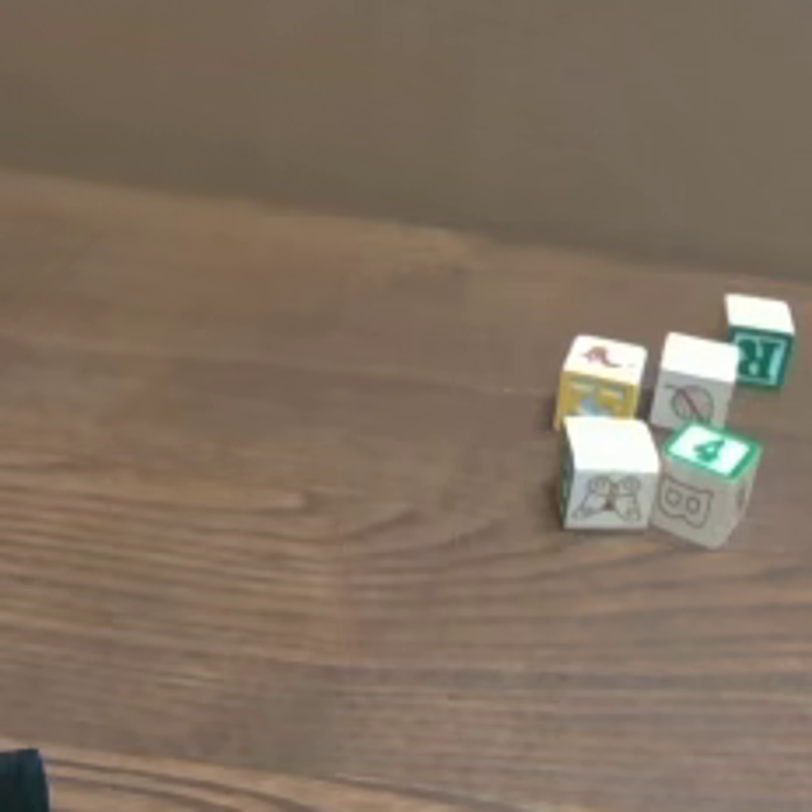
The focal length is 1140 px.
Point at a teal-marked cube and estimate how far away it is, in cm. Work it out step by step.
Position in the image: (757, 316)
Edges: (759, 299), (759, 386)
Size in the image = 386 - 299 = 87 px
Real size ≈ 3.9 cm
Distance from the camera = focal length * real size / size in the image = 1140 * 3.9 / 87 = 51.1 cm
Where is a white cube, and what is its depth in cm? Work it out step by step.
Position in the image: (610, 470)
Edges: (607, 525), (614, 421)
Size in the image = sqrt((614 - 607)^2 + (525 - 421)^2) = 104 px
Real size ≈ 3.7 cm
Distance from the camera = focal length * real size / size in the image = 1140 * 3.7 / 104 = 40.6 cm
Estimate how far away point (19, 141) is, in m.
0.640
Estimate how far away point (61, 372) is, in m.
0.446
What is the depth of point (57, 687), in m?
0.310
